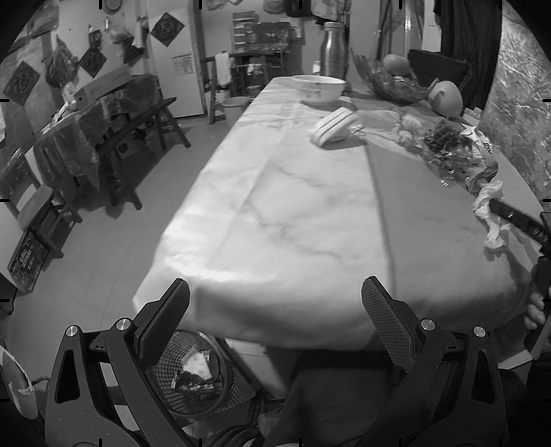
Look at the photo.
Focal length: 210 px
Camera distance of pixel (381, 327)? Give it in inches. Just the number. 3.2
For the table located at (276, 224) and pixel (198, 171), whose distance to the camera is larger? pixel (198, 171)
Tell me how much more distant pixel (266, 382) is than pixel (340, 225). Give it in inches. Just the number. 16.6
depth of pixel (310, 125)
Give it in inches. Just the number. 12.3
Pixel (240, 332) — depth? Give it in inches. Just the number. 5.9
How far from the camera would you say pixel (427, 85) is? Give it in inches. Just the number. 27.8
